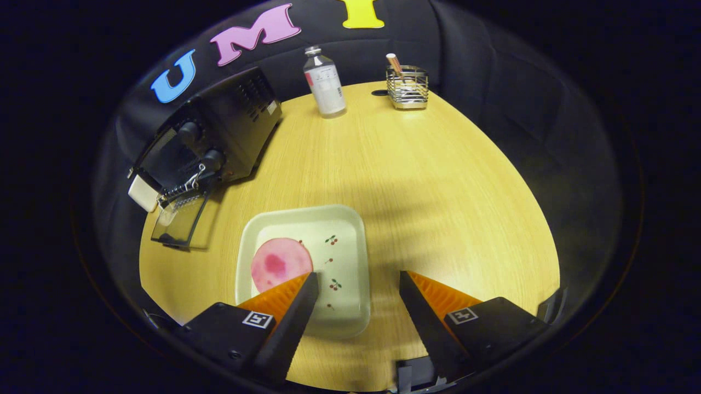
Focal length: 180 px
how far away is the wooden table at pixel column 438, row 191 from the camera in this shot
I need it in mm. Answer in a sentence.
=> The scene depth at the wooden table at pixel column 438, row 191 is 202mm.
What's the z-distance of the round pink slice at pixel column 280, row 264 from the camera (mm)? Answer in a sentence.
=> Measured from the camera, the round pink slice at pixel column 280, row 264 is 185mm away.
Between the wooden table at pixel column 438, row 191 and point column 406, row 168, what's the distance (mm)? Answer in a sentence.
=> The Euclidean distance from the wooden table at pixel column 438, row 191 to point column 406, row 168 measures 56mm.
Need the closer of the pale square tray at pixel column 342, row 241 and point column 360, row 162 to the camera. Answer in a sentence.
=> Looking at the pale square tray at pixel column 342, row 241 and point column 360, row 162, what sits nearer the lens is the pale square tray at pixel column 342, row 241.
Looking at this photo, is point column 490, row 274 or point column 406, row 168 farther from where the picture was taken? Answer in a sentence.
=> Between point column 490, row 274 and point column 406, row 168, the greater distance from the camera belongs to point column 406, row 168.
